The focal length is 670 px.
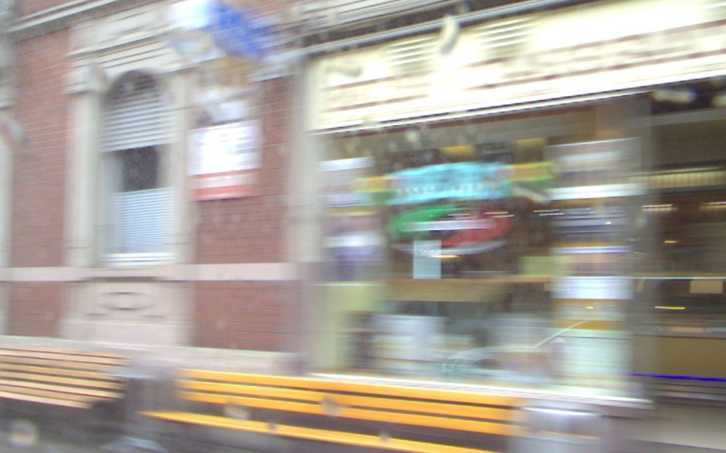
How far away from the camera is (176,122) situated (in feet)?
21.8

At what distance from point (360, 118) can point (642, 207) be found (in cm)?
225

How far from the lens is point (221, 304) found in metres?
6.21

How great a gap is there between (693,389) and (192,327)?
16.8 feet

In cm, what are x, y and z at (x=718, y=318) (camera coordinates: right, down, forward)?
(390, 100, 790)

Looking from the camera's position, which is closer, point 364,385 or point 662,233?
point 364,385

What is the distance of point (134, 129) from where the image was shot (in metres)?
7.19

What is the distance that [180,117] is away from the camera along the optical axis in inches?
260

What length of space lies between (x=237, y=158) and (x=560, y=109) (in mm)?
2849

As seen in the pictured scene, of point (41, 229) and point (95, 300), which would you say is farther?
point (41, 229)

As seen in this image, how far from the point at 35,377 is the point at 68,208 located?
1818mm

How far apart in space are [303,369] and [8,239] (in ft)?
14.2

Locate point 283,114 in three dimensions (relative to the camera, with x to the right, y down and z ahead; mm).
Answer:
(-740, -975, 6166)

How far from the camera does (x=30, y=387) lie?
676 centimetres

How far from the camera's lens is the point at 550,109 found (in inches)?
202

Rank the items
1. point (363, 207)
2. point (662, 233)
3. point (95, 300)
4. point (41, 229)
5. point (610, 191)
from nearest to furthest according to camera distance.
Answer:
point (610, 191), point (363, 207), point (95, 300), point (41, 229), point (662, 233)

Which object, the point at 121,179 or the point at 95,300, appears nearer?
the point at 95,300

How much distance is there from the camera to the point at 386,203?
18.3 ft

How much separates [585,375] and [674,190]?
5320 mm

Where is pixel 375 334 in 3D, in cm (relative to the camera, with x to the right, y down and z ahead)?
(10, 95, 615)

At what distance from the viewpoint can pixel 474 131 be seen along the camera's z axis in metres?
5.93

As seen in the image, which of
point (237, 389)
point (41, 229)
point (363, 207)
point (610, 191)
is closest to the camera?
point (610, 191)

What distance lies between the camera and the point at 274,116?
20.3 ft
